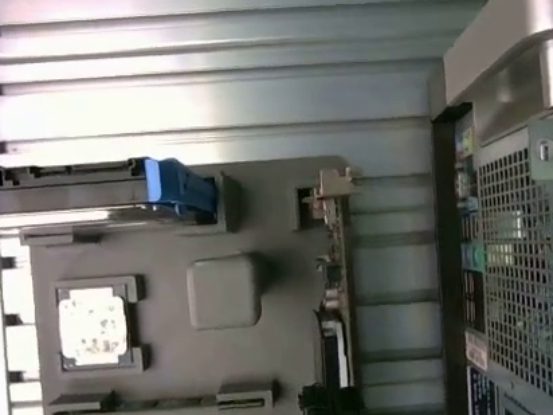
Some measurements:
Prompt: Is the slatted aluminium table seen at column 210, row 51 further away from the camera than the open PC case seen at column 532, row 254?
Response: yes

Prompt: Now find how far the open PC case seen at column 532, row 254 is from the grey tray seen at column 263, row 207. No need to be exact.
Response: Roughly 0.18m.

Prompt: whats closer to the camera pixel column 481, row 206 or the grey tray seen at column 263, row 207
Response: Pixel column 481, row 206, by the look of it.

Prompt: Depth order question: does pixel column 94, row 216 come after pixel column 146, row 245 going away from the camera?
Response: no

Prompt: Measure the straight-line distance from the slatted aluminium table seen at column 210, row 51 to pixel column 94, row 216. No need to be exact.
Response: Straight line: 0.19m.

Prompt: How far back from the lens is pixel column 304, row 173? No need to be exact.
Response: I'd estimate 0.36m.

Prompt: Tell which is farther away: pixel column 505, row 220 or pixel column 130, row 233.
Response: Pixel column 130, row 233 is more distant.

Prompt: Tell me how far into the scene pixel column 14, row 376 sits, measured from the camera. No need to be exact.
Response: About 0.37m from the camera.

